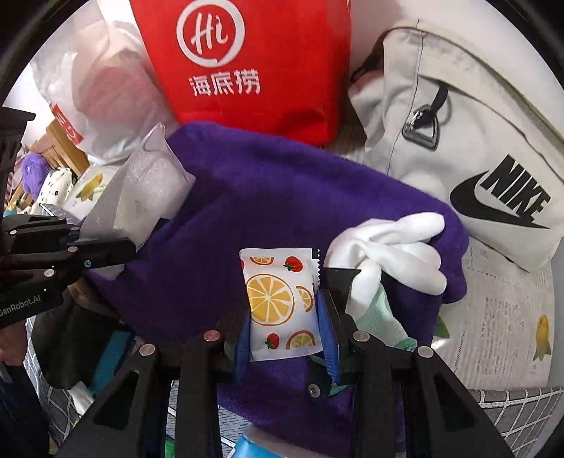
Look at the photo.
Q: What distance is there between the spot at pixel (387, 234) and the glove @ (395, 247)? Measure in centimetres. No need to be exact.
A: Approximately 1 cm.
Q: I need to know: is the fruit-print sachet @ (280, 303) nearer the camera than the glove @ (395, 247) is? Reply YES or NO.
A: YES
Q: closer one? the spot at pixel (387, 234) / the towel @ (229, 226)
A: I'd say the spot at pixel (387, 234).
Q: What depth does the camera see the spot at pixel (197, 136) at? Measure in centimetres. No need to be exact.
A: That's 24 cm.
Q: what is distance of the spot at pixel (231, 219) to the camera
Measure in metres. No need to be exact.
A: Around 0.20 m.
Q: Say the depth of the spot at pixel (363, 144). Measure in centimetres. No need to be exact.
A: Maybe 24 cm.
